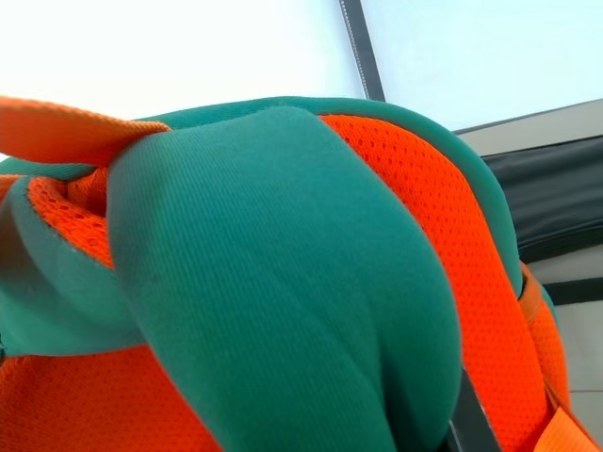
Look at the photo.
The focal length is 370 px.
Query: For this image, determine the depth of the teal padding @ 283,245. I need it in m.
Result: 0.06 m.
Query: From this vantage point, how far off is the point at 514,330? I need it in m.
Result: 0.09 m.
Query: Need the farther of the point at 187,157 and the point at 144,403 from the camera.
Result: The point at 144,403.
Query: How much distance separates the camera from the point at 245,137? I need it in m.
Result: 0.06 m.
Query: What's the z-distance of the point at 477,270 from the camera? I need it in m.
Result: 0.09 m.
Query: how far away is the point at 70,169 from the camera in this shot
I need it in m.
Result: 0.08 m.
